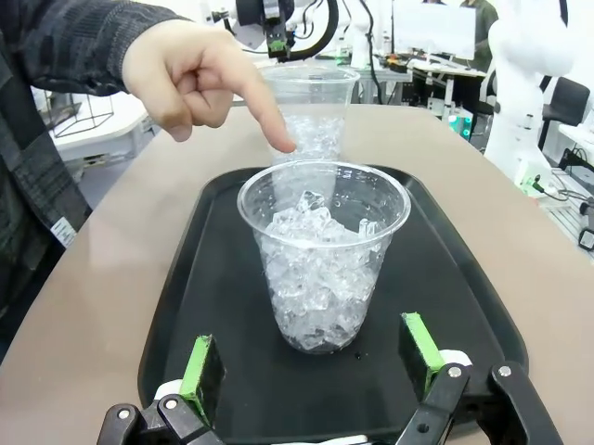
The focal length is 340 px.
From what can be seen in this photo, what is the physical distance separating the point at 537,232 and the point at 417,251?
0.177 meters

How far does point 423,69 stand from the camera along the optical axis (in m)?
1.898

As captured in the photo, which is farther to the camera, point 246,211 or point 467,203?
point 467,203

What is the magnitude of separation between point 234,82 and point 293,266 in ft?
0.429

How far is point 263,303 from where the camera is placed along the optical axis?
25.6 cm

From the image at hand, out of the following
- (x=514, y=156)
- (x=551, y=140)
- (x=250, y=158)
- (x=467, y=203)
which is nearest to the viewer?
(x=467, y=203)

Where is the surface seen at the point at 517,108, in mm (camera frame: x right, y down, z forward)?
(446, -242, 551)

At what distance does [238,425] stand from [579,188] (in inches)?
39.35

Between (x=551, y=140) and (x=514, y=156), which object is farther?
(x=551, y=140)

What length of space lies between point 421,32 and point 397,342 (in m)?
2.347

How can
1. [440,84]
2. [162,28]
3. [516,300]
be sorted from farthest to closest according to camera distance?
[440,84] > [516,300] > [162,28]

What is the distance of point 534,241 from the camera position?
0.316m

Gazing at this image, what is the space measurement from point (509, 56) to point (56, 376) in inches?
32.95

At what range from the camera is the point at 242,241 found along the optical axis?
32.1 centimetres

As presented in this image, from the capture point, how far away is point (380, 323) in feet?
0.781

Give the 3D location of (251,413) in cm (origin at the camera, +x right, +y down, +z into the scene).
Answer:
(-2.8, 11.3, 18.1)

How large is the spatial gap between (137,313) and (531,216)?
0.451 m

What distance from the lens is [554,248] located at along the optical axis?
0.998 feet

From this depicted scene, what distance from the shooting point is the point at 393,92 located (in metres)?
2.111

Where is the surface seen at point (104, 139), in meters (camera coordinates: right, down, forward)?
(-0.444, -0.203, 0.665)

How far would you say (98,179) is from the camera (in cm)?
238.3

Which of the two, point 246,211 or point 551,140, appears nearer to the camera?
point 246,211

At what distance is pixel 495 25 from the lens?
1.792ft
